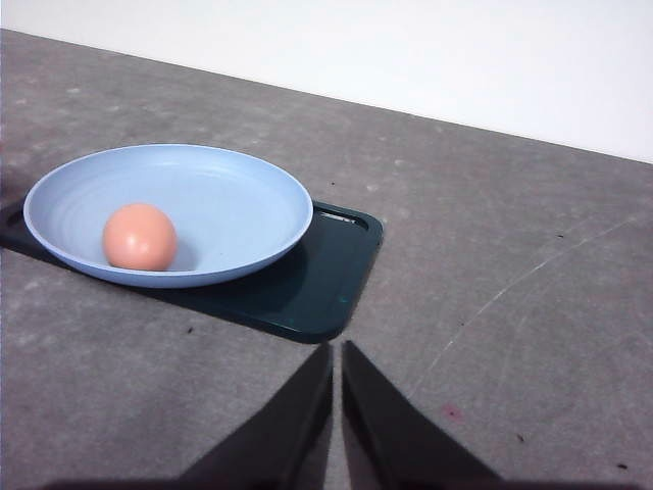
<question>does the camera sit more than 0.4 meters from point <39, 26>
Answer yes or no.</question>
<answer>Yes</answer>
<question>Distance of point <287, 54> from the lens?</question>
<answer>0.716 meters</answer>
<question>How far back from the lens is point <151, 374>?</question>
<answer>0.251 meters</answer>
